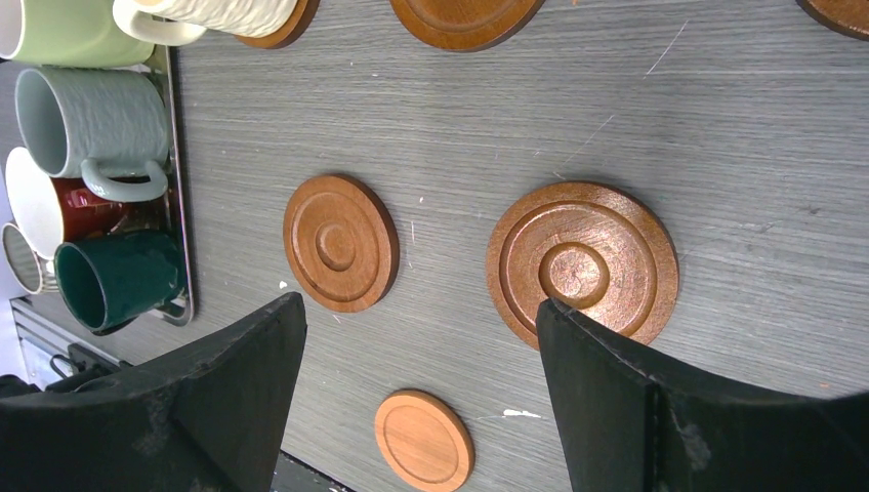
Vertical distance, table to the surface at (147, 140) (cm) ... 2.7
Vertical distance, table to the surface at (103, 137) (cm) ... 6.3
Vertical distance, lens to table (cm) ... 26.5
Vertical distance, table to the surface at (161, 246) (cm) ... 1.9
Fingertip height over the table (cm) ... 14.6
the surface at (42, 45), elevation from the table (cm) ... 9.3
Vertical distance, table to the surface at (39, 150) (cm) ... 8.5
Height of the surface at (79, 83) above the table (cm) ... 6.7
